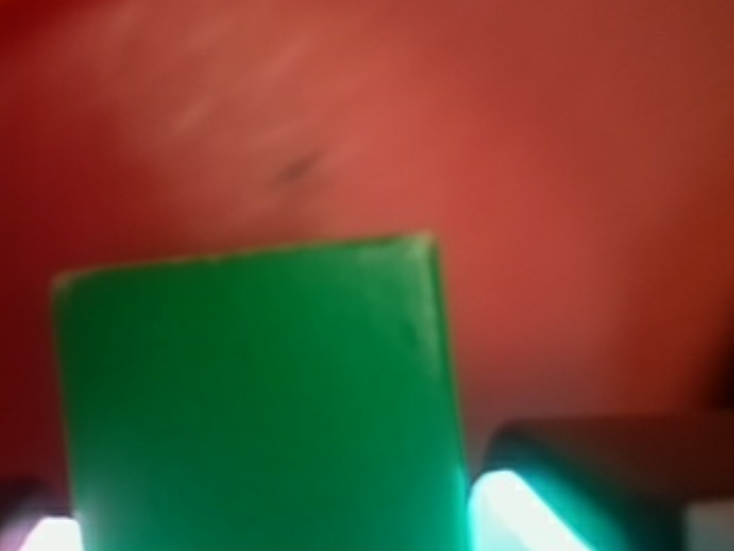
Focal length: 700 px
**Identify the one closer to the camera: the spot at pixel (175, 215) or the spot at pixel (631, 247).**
The spot at pixel (175, 215)

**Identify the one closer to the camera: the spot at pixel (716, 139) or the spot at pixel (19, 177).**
The spot at pixel (19, 177)

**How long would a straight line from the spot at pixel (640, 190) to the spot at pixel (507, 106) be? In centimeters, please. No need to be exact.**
Approximately 2 cm

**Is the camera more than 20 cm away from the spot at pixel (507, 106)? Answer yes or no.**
No

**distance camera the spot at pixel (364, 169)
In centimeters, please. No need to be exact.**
Approximately 8 cm

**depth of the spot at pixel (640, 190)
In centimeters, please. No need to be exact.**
Approximately 10 cm

